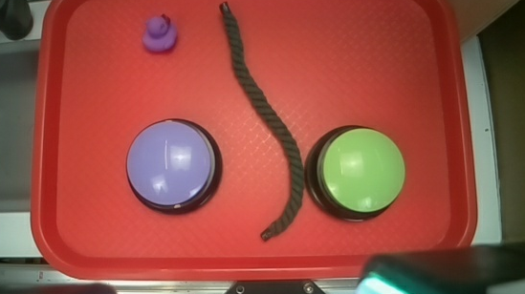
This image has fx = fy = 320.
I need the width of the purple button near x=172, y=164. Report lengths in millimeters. 81 millimeters
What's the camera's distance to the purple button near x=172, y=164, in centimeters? 28.1 centimeters
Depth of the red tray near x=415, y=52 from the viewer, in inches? 12.5 inches
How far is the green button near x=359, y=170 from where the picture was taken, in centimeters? 28.0 centimeters
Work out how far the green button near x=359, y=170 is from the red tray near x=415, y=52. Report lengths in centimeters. 15.1 centimeters
